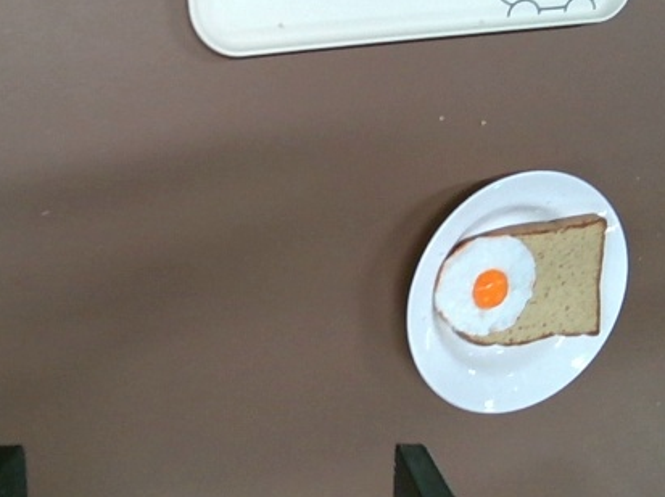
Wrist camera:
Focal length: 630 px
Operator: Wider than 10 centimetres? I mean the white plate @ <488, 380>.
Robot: yes
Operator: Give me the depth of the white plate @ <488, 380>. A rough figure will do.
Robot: 57 centimetres
